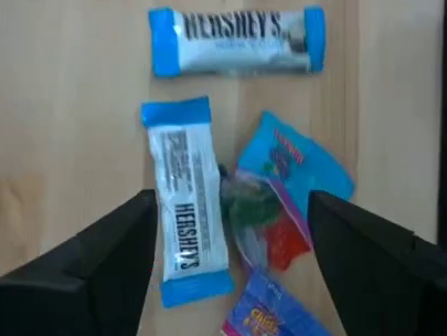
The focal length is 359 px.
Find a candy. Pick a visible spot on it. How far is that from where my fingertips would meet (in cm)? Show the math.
Where the fingertips would meet: pixel (234, 204), depth ≈ 11.0 cm
Candy: pixel (239, 40), depth ≈ 17.4 cm
Ahead = object depth - fingertip depth = 17.4 - 11.0 = 6.4 cm
Right of the fingertips ≈ 0.8 cm
Down from the fingertips ≈ -6.9 cm
Straight-line distance = √(ahead² + right² + down²) = √(6.4² + 0.8² + (-6.9)²) = 9.4 cm
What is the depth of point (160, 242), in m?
0.171
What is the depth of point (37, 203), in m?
0.157
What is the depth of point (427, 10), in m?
0.224
